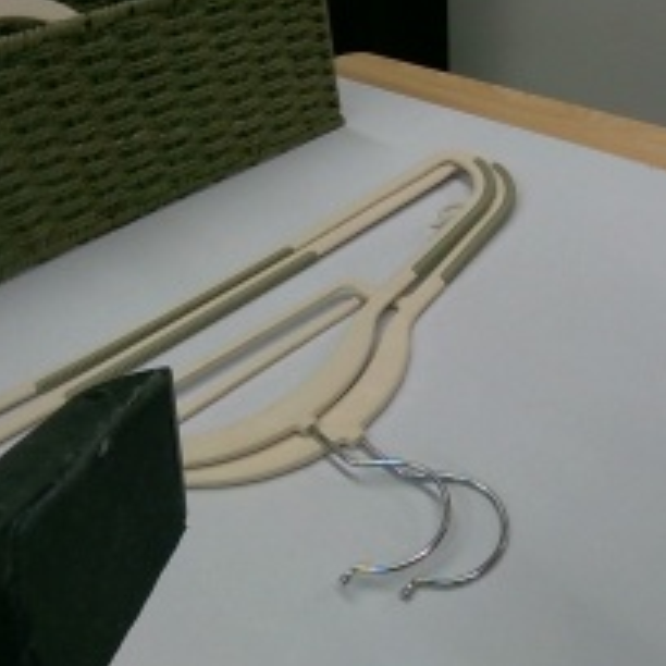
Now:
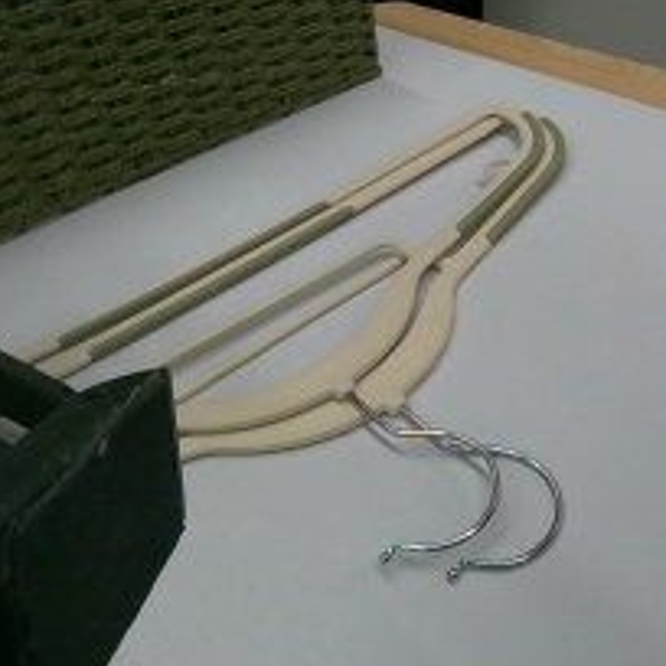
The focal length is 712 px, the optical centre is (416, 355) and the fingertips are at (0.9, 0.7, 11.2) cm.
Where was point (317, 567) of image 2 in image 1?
[279, 591]
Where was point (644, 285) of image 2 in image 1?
[589, 318]
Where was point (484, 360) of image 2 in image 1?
[438, 393]
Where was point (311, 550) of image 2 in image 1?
[274, 575]
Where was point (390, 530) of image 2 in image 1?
[348, 554]
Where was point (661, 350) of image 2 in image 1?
[605, 379]
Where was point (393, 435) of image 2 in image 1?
[352, 465]
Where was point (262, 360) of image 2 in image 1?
[229, 399]
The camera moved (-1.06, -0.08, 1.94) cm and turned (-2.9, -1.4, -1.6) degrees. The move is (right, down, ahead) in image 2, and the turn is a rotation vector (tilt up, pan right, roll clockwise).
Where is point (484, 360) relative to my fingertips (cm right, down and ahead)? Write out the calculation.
Match in image 1: (438, 393)
Lens distortion: small
Without the rotation = (438, 393) rotated by (2.9, 1.4, 1.6) degrees = (455, 358)
Disparity in x = 455 - 484 = -29 px
Pixels from centre = 455 - 416 = 39 px
Depth = (focal length · move right - pixels from centre · move ahead) / disparity = (712 · (-1.06) - 39 · 1.94) / (-29) = (-754.72 - 75.66) / (-29) = -830.38 / (-29) = 28.6 cm
Right of the camera = (x - centre x) · depth / focal length = (484 - 416) · 28.6 / 712 = 2.7 cm
Down from the camera = (y - centre y) · depth / focal length = (360 - 355) · 28.6 / 712 = 0.2 cm
From the fingertips = (right, down, depth) - fingertips = (2.7, 0.2, 28.6) - (0.9, 0.7, 11.2) = (1.8, -0.5, 17.4) cm
Between the fingers? no
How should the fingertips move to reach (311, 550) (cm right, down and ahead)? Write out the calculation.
Match in image 1: (274, 575)
Lens distortion: small
Without the rotation = (274, 575) rotated by (2.9, 1.4, 1.6) degrees = (288, 531)
Disparity in x = 288 - 311 = -23 px
Pixels from centre = 288 - 416 = -128 px
Depth = (focal length · move right - pixels from centre · move ahead) / disparity = (712 · (-1.06) - (-128) · 1.94) / (-23) = (-754.72 - (-248.32)) / (-23) = -506.4 / (-23) = 22.0 cm
Right of the camera = (x - centre x) · depth / focal length = (311 - 416) · 22.0 / 712 = -3.2 cm
Down from the camera = (y - centre y) · depth / focal length = (550 - 355) · 22.0 / 712 = 6.0 cm
From the fingertips = (right, down, depth) - fingertips = (-3.2, 6.0, 22.0) - (0.9, 0.7, 11.2) = (-4.1, 5.3, 10.8) cm
Between the fingers? no
